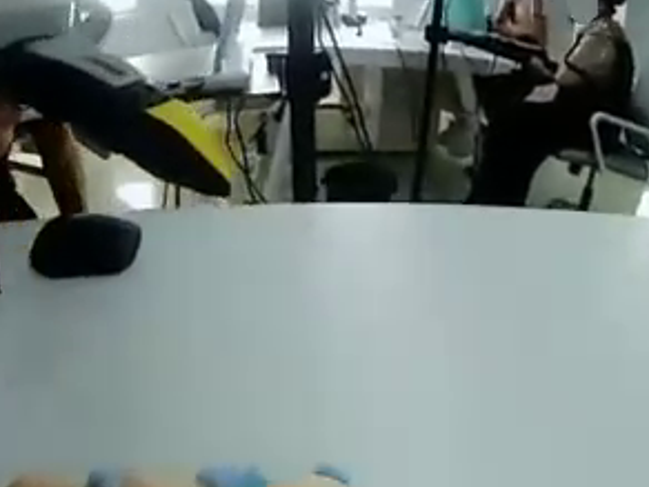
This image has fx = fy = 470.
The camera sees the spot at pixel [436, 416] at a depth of 235mm.
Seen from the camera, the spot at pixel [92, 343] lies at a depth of 271mm.
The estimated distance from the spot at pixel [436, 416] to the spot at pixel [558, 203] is 2126mm.
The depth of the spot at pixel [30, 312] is 295mm.
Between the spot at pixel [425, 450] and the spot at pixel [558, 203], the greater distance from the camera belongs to the spot at pixel [558, 203].
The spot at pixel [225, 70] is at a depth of 442mm.
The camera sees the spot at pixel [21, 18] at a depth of 160mm.
